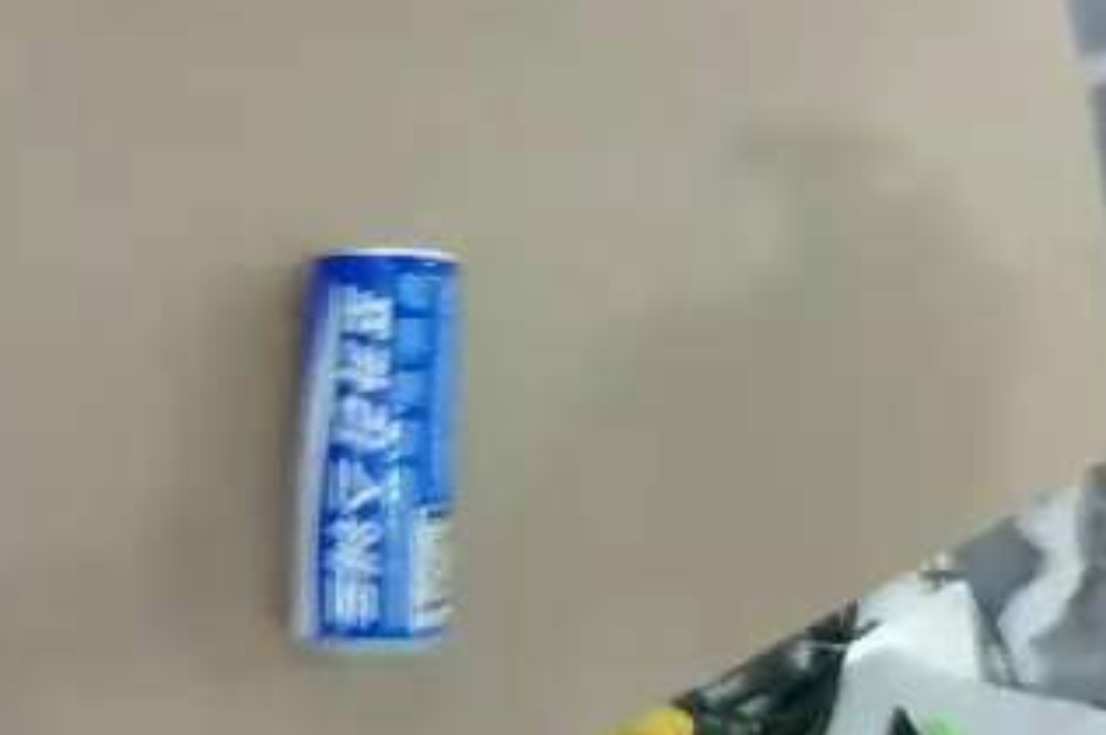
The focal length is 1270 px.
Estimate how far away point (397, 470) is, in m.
0.419
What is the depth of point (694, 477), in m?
0.555
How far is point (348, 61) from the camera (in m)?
0.461
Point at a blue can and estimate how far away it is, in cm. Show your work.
Pixel: (372, 554)
Endpoints: (370, 650), (382, 251)
Span in pixels = √((382 - 370)² + (650 - 251)²) = 399 px
Real span ≈ 13.3 cm
Depth = focal length · real span / span in pixels = 1270 · 13.3 / 399 = 42.3 cm
